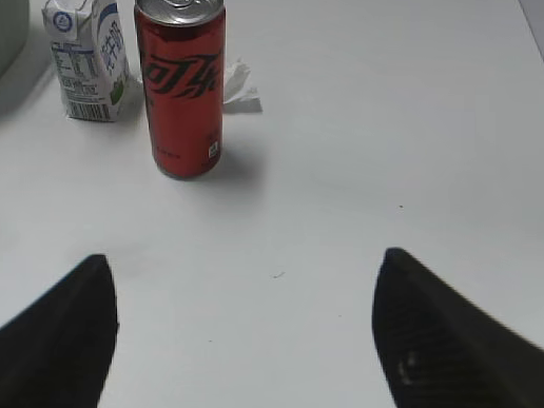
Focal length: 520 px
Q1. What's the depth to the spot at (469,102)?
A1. 0.494 m

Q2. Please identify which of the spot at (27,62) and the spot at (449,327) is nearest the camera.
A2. the spot at (449,327)

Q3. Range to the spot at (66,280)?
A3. 0.102 m

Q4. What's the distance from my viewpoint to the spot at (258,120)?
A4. 0.451 m

